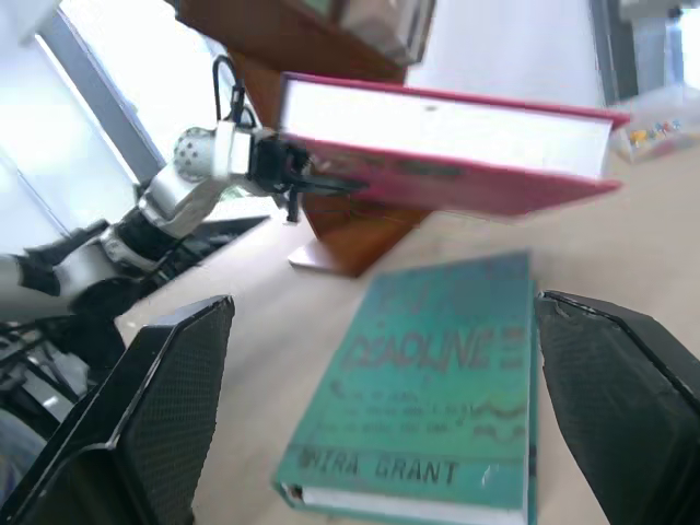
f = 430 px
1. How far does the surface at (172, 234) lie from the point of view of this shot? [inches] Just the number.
18.1
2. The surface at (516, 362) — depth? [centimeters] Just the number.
28.2
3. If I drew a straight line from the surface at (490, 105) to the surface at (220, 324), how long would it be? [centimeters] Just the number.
22.9
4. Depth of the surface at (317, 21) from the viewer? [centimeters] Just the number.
45.8
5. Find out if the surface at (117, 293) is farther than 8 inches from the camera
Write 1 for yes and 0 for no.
1
